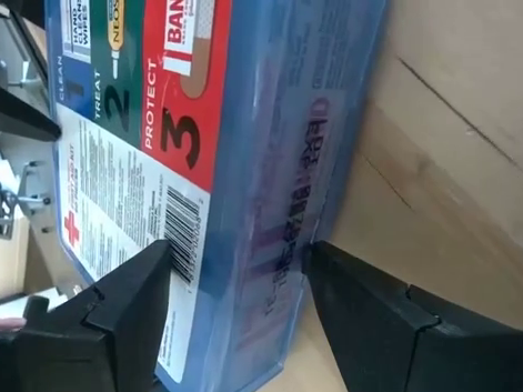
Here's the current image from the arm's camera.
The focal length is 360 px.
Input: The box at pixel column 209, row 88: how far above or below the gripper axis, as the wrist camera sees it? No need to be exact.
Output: 5 cm up
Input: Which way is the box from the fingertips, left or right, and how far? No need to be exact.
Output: 1 cm left
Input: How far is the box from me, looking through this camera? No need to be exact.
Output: 9 cm
